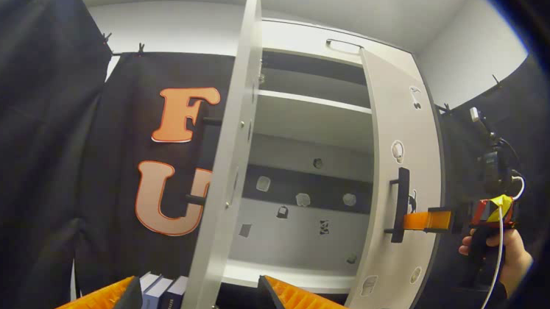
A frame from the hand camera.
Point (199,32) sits 43.6 in from the camera.
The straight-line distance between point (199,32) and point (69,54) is 30.2 in.
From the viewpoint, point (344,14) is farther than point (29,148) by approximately 38.0 in.
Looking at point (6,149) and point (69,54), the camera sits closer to point (6,149).
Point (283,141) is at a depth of 30.2 in.
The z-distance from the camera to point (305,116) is 24.1 in.
